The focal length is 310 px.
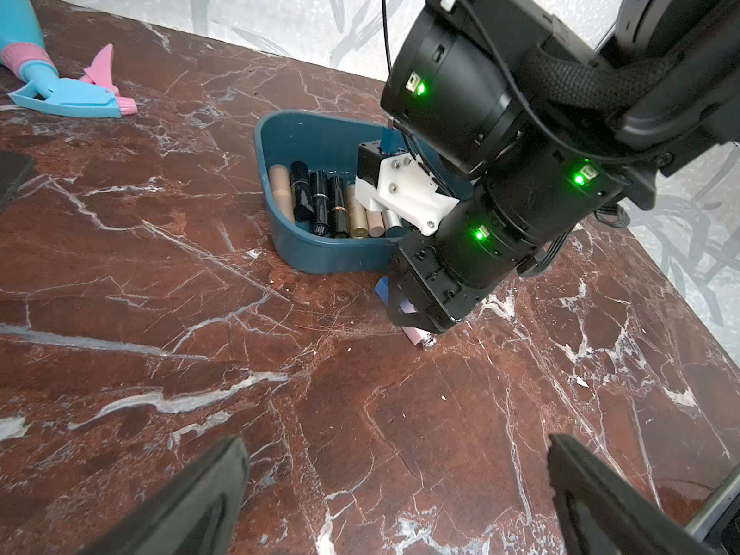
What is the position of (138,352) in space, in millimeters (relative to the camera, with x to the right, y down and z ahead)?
(-162, 50, 233)

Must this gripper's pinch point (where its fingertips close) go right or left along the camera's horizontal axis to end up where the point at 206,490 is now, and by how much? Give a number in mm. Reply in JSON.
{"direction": "left", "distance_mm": 48}

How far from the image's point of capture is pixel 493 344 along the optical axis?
0.339 meters

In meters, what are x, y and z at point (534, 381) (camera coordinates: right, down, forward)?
(0.183, 0.108, 0.331)

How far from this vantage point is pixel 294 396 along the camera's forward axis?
0.250 m

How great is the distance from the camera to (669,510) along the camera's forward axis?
0.980 feet

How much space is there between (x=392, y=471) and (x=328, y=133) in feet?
1.049

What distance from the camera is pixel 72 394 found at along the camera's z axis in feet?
0.693

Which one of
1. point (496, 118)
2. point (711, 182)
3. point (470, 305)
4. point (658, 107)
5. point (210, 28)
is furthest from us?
point (711, 182)

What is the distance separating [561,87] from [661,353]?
20.08 inches

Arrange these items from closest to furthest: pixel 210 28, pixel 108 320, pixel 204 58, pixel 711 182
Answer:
pixel 108 320 → pixel 204 58 → pixel 210 28 → pixel 711 182

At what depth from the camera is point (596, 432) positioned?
12.65 inches

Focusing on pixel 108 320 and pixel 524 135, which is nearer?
pixel 524 135

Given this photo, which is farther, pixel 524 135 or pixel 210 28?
pixel 210 28

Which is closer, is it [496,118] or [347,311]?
[496,118]

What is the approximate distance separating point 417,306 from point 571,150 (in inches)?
4.94

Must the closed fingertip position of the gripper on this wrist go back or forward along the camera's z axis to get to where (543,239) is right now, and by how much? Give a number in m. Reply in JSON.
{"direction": "forward", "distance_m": 0.073}

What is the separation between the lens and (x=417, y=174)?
23.2 cm

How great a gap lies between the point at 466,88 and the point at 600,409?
1.235ft

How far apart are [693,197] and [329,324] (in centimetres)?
77.2

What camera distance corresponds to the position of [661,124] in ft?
0.344

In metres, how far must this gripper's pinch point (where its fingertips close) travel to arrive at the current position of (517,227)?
0.127

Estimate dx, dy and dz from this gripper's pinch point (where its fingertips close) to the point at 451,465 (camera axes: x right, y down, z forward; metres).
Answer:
(0.061, 0.098, 0.163)

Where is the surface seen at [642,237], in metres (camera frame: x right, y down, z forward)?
(0.619, -0.084, 0.655)

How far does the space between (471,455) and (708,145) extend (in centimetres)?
25.3

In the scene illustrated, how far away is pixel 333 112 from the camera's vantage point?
473 millimetres

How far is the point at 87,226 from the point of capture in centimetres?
26.9
